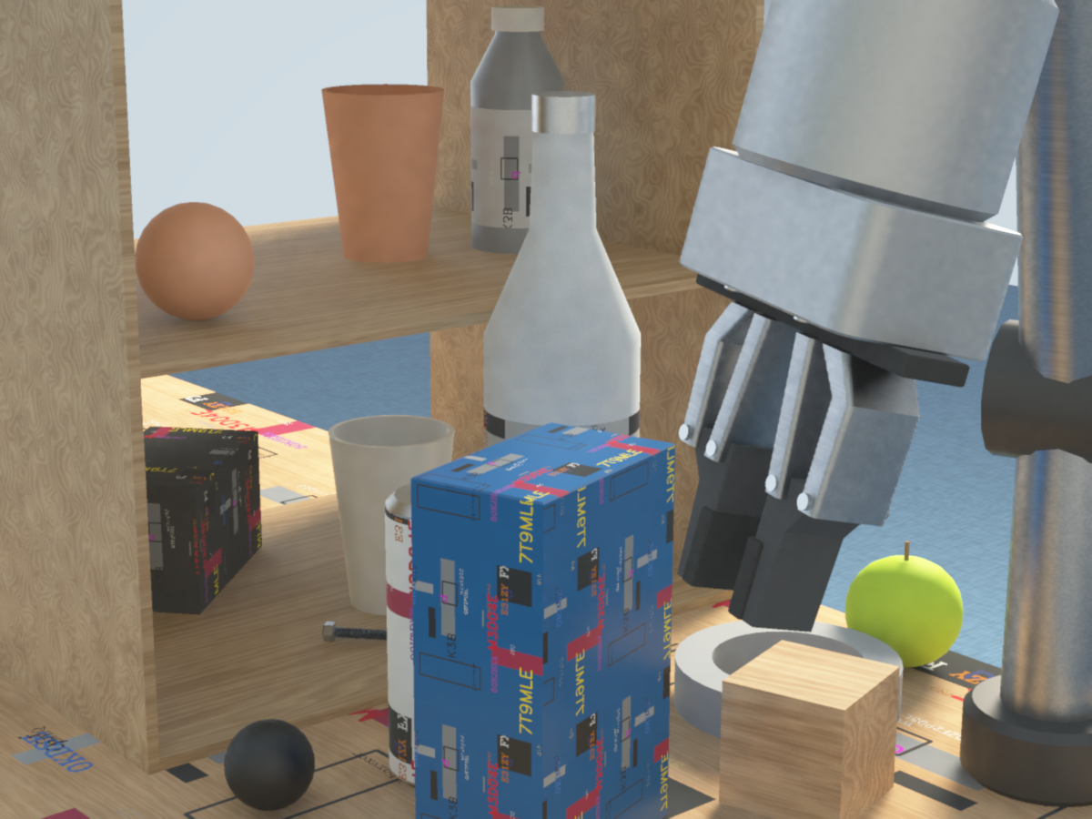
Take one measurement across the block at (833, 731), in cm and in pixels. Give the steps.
True size ≈ 8.1 cm
Opposite edges: (720, 726), (896, 735)
Size in the image = √((896 - 720)² + (735 - 726)²) = 176 px
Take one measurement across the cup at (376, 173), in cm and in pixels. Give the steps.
True size ≈ 5.7 cm
Opposite edges: (332, 173), (435, 173)
Size in the image = 435 - 332 = 103 px
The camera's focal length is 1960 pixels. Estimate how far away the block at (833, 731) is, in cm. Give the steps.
Depth = focal length · true size / size in the image = 1960 · 8.1 / 176 = 90.2 cm
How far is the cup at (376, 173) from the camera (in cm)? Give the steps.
Depth = focal length · true size / size in the image = 1960 · 5.7 / 103 = 108.5 cm
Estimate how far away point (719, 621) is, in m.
1.093
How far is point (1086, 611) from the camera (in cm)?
86.2
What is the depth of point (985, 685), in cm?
91.5
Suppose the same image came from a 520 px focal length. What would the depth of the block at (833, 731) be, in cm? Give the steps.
Depth = focal length · true size / size in the image = 520 · 8.1 / 176 = 23.9 cm
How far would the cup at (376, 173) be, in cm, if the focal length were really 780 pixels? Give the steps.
Depth = focal length · true size / size in the image = 780 · 5.7 / 103 = 43.2 cm
